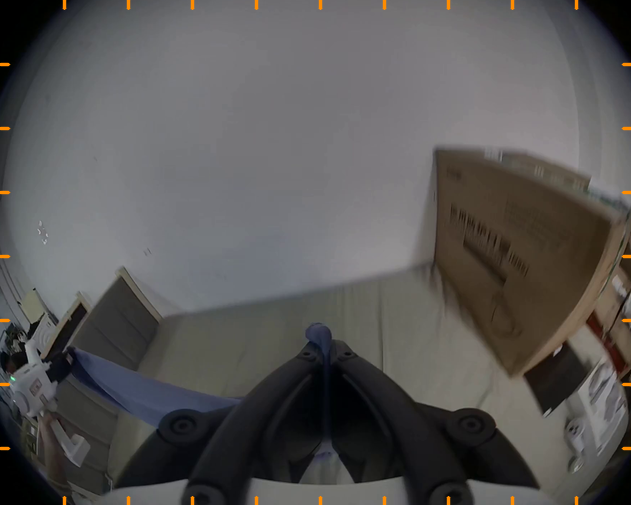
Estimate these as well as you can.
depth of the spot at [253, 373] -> 22.3 inches
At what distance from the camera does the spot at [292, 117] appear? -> 20.7 inches
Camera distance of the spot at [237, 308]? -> 33.9 inches
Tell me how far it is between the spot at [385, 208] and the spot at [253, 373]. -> 28.3 inches
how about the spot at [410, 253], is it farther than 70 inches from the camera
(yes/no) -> no
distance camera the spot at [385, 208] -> 27.0 inches
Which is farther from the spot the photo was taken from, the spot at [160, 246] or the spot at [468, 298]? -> the spot at [160, 246]
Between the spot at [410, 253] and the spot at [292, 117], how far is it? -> 26.4 inches
